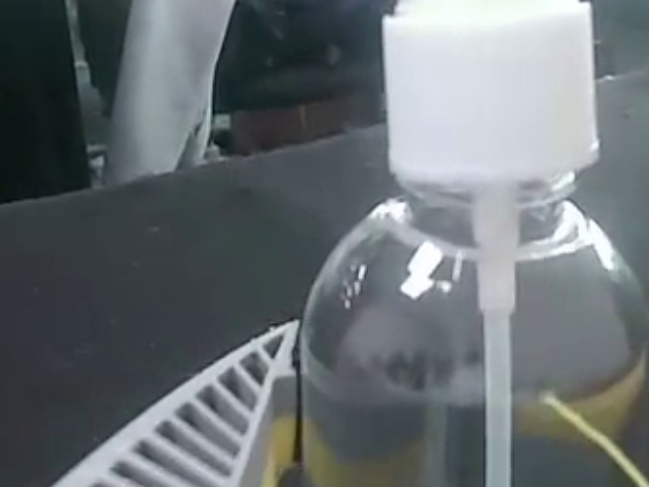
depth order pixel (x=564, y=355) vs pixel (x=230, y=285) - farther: pixel (x=230, y=285)
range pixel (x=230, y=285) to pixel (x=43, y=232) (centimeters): 9.4
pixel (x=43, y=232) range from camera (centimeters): 36.6
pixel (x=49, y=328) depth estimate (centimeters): 29.9
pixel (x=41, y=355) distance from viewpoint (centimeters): 28.5
